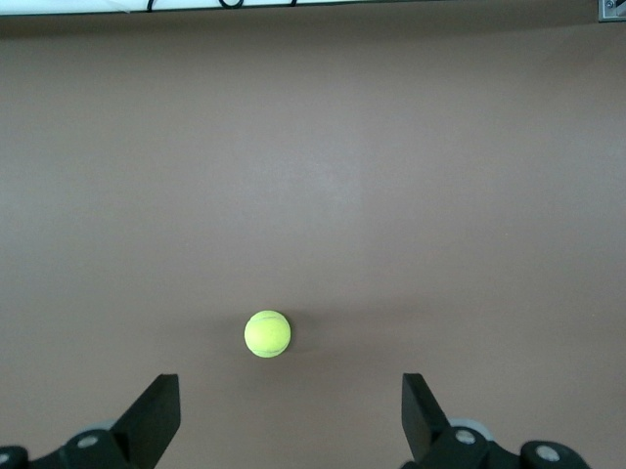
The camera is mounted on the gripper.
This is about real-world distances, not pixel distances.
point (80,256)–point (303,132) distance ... 37.5 centimetres
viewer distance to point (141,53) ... 54.5 centimetres
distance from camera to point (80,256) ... 55.4 centimetres
